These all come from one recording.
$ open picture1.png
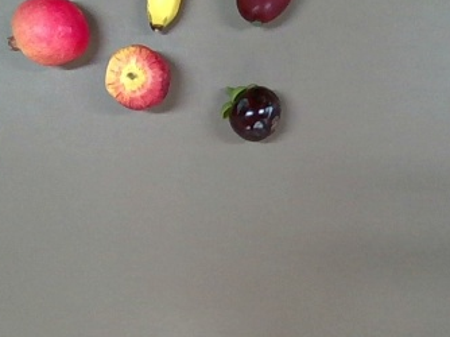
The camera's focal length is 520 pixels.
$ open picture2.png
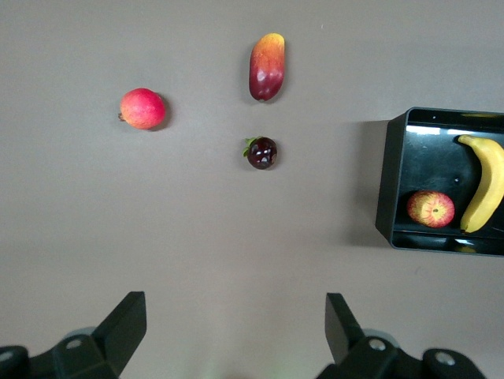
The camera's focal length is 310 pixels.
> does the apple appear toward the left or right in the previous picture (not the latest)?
Left
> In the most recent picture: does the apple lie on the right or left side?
Right
